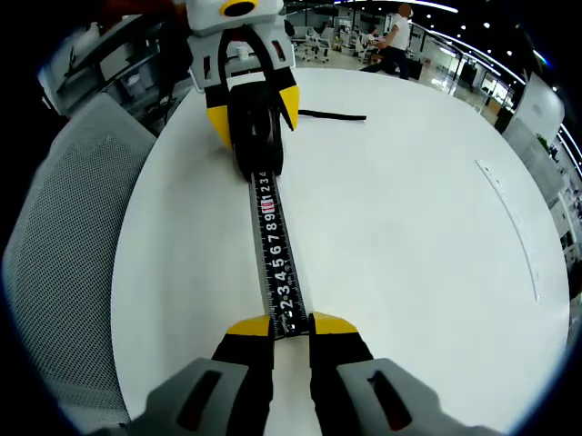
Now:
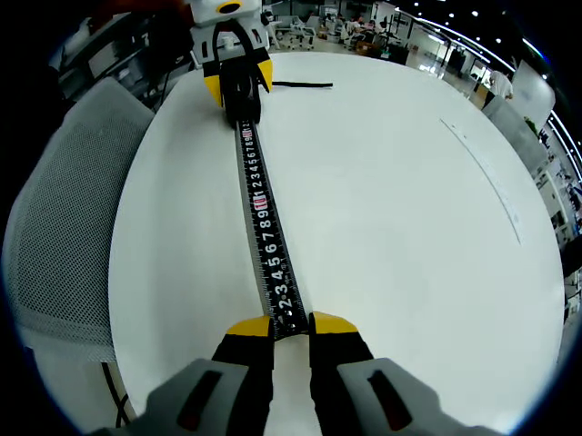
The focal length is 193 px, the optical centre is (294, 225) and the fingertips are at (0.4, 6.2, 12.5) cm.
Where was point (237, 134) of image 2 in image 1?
[252, 187]
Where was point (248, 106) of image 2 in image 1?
[267, 154]
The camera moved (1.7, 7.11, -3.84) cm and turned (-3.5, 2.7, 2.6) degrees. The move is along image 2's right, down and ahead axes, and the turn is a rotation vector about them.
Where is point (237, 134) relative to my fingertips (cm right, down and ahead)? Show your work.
In image 1: (252, 187)
Lens distortion: too large to triangulate
Depth ≈ 20.1 cm
Right of the camera ≈ -6.6 cm
Down from the camera ≈ -10.6 cm
Offset = (right, down, depth) - fingertips = (-6.6, -10.6, 20.1) - (0.4, 6.2, 12.5) = (-7.0, -16.8, 7.6) cm
Between the fingers? no
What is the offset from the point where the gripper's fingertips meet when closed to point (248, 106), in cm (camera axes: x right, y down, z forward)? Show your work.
In image 1: (267, 154)
Lens distortion: too large to triangulate
Depth ≈ 19.6 cm
Right of the camera ≈ -5.5 cm
Down from the camera ≈ -14.3 cm
Offset = (right, down, depth) - fingertips = (-5.5, -14.3, 19.6) - (0.4, 6.2, 12.5) = (-5.9, -20.5, 7.1) cm
Between the fingers? no
